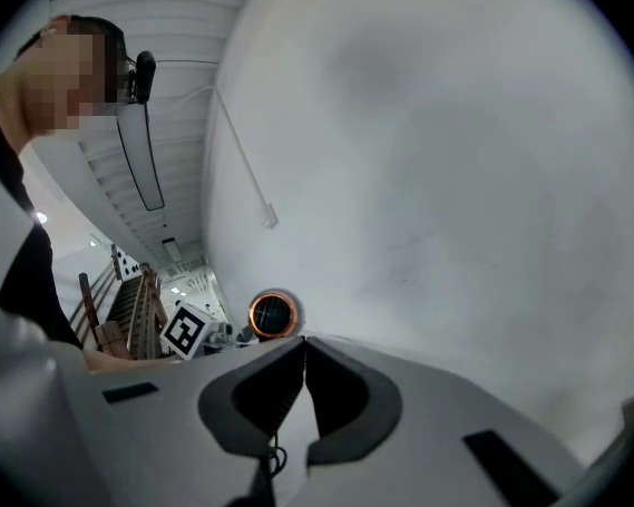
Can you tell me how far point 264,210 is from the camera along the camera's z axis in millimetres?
683

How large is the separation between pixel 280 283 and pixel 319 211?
50.5 cm

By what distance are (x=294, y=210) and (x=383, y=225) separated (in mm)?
332

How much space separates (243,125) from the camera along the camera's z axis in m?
0.658

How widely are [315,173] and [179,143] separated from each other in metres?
1.603

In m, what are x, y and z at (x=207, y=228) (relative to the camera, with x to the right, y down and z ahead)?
(-1.551, -0.349, 2.115)

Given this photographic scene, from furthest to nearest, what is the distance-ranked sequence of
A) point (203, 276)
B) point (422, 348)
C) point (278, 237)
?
point (203, 276) > point (278, 237) > point (422, 348)

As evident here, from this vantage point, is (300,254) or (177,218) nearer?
(300,254)

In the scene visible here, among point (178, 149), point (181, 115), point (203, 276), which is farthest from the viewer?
point (203, 276)

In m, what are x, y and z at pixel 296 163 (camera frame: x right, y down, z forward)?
(-0.063, -0.295, 0.507)

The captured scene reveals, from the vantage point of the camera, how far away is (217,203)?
132.3 centimetres

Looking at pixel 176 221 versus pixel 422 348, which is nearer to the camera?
pixel 422 348

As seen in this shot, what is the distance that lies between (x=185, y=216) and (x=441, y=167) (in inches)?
118.88

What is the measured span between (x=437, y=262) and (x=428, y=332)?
188 millimetres

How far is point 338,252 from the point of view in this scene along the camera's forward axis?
1.670 feet

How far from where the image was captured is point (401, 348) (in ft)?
1.415

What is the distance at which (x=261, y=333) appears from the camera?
182 millimetres

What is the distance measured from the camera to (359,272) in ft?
1.552

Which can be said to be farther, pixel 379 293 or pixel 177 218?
pixel 177 218

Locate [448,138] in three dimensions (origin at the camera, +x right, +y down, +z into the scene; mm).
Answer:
(235, -201, 221)

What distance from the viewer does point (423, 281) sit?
1.126 feet

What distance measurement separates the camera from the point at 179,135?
103.0 cm

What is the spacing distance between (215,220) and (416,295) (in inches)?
72.23
